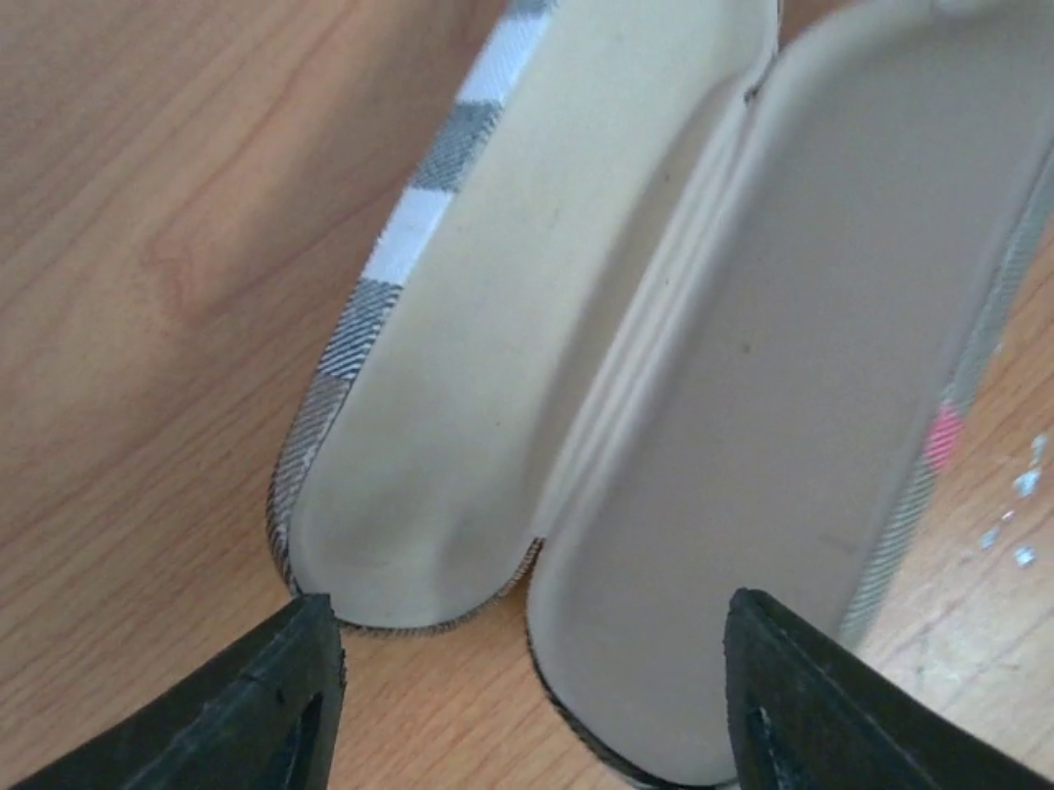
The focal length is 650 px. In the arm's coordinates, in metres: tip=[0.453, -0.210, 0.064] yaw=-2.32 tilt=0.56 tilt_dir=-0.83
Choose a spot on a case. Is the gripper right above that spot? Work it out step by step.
Case: pixel (664, 341)
Where the gripper would land: (521, 589)
Offset right in the image: about 0.032 m
Offset up in the image: about 0.053 m
Image right, in the arm's axes = (cos(yaw), sin(yaw)) = (cos(-2.32), sin(-2.32)) = (-0.681, -0.732)
Image up, in the arm's axes = (-sin(yaw), cos(yaw)) = (0.732, -0.681)
Move = offset right * image right + offset up * image up = 0.032 * (-0.681, -0.732) + 0.053 * (0.732, -0.681) = (0.017, -0.060) m
Target = tip + move = (0.453, -0.210) + (0.017, -0.060) = (0.470, -0.270) m
Length of the move = sqrt(0.017^2 + (-0.060)^2) = 0.062 m
Lined up (within 0.02 m)? 0.062 >= 0.02, so no
